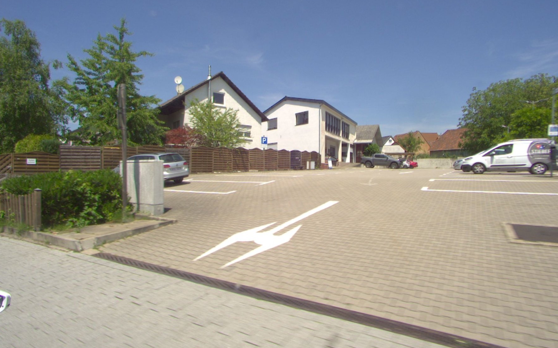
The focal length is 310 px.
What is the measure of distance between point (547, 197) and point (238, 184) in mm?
9974

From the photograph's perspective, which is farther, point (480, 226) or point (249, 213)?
point (249, 213)

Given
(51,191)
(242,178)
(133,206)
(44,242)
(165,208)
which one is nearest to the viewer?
(44,242)

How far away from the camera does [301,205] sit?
836cm

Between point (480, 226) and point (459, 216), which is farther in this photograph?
point (459, 216)

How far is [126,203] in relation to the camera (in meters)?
7.48

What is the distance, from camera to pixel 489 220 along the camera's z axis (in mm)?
5943

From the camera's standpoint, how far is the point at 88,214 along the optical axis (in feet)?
24.3

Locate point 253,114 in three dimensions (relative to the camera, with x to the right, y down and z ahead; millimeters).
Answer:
(-2599, -5772, 31244)

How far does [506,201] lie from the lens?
7.41 meters

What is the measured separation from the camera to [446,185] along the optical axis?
32.6 feet

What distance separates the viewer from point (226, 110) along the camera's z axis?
96.3 ft

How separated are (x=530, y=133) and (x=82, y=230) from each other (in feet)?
90.0

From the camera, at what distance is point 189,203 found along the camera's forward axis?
941 cm

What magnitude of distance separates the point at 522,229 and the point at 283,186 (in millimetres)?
7598

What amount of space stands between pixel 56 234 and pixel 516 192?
11.0 meters

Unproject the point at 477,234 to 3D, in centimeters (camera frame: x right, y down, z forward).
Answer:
(330, 98, 508)

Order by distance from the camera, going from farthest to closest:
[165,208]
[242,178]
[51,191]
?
1. [242,178]
2. [165,208]
3. [51,191]

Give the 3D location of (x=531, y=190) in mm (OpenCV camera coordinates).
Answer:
(6968, 445, 8392)

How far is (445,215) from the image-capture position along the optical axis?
6499mm

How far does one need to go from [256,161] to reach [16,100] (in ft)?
52.7

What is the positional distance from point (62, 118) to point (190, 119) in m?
9.18

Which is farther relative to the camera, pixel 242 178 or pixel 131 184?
pixel 242 178
